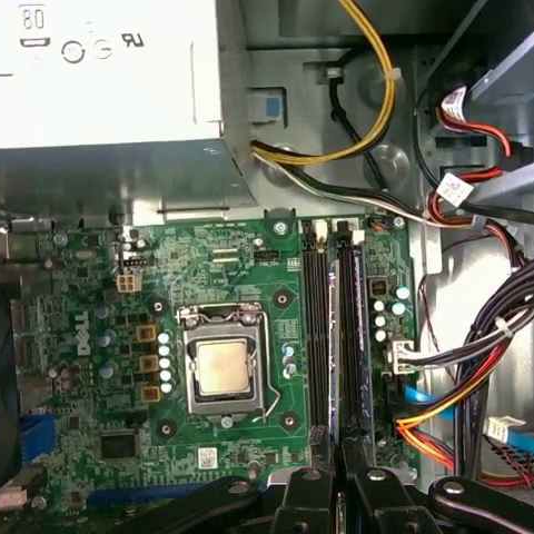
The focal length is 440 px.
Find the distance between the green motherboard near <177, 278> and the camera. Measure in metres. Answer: The green motherboard near <177, 278> sits about 0.268m away.
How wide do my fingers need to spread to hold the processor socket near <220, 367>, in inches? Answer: Best guess: 1.9in.
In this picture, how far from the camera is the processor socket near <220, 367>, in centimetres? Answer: It's about 26.4cm away.
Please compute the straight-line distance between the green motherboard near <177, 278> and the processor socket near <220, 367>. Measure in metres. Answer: I'd say 0.060m.
